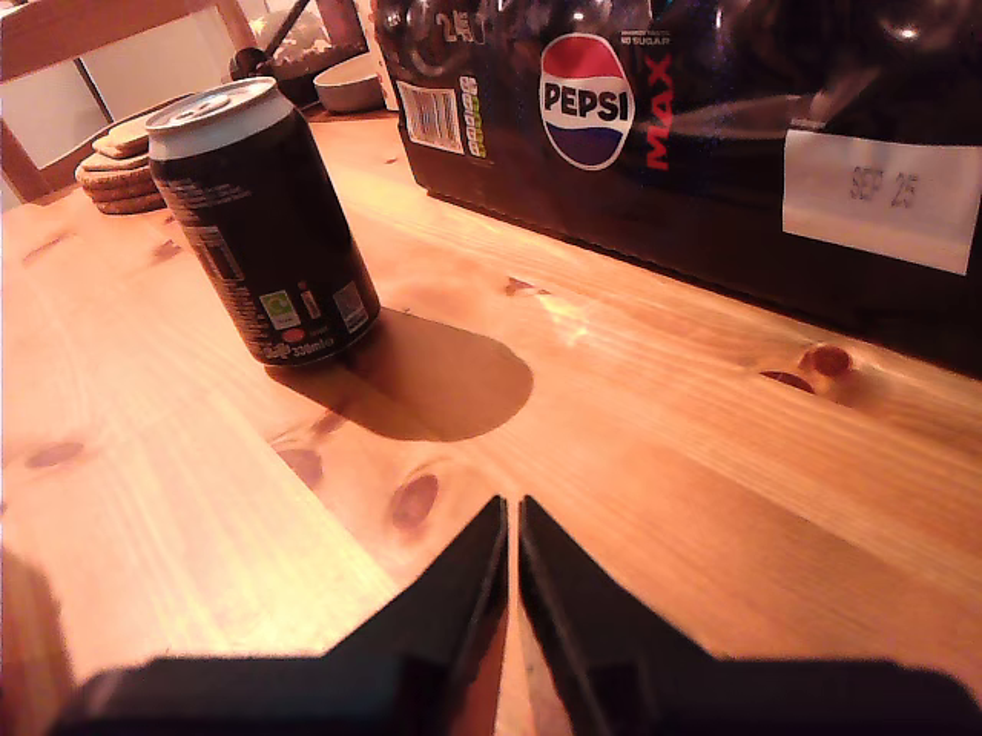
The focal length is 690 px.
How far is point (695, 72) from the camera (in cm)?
24.5
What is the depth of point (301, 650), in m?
0.195
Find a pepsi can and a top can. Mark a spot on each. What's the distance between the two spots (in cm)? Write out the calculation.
Pepsi can: at (237, 167), depth ~ 26.0 cm
Top can: at (206, 121), depth ~ 25.5 cm
Offset across the image ~ 1.8 cm
Depth offset = 26.0 - 25.5 = 0.5 cm
Straight-line distance = sqrt(offset across the image**2 + depth offset**2) = sqrt(1.8**2 + 0.5**2) = 1.9 cm
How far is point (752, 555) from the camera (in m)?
0.186
